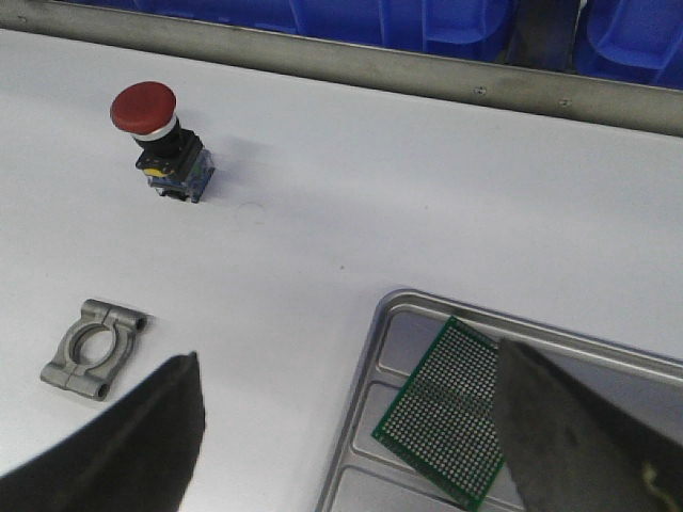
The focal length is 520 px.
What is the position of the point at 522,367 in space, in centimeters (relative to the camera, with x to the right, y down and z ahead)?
(3.4, 2.3, 9.9)

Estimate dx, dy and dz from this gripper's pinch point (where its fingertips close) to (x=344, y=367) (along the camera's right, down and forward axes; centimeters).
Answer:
(0.0, 3.7, 17.6)

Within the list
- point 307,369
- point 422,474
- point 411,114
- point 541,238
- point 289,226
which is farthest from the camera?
point 411,114

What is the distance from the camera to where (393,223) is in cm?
33.8

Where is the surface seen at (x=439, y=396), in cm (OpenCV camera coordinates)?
(5.3, 8.0, 27.6)

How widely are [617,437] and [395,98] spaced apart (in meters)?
0.345

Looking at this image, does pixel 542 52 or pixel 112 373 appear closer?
pixel 112 373

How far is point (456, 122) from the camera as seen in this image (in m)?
0.375

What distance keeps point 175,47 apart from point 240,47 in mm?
64

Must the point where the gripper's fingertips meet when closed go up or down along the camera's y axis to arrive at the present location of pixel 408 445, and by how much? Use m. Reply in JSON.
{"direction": "down", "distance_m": 0.069}

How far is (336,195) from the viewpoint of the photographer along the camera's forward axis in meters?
0.353

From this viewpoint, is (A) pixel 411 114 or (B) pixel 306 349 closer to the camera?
(B) pixel 306 349

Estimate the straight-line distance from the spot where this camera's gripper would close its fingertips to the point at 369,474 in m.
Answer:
0.166

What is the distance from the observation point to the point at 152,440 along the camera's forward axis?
8.9 centimetres

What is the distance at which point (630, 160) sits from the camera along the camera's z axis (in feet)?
1.127

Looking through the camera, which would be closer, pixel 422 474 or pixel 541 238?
pixel 422 474

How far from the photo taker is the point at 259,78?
0.420 m

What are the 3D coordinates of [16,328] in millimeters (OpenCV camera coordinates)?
(-197, 52, 325)

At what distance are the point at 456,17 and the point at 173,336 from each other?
10.47 inches

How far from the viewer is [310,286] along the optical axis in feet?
1.052

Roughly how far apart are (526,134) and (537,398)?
0.994 ft

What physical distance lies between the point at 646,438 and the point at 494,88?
329 millimetres

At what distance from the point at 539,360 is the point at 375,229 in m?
0.237

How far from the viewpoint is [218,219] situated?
35.3 cm

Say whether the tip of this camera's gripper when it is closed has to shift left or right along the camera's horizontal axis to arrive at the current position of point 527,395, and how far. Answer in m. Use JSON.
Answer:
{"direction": "right", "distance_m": 0.032}

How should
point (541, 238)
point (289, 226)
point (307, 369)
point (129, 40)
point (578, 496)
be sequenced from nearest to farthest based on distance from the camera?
point (578, 496), point (307, 369), point (541, 238), point (289, 226), point (129, 40)

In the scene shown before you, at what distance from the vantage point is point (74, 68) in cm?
44.8
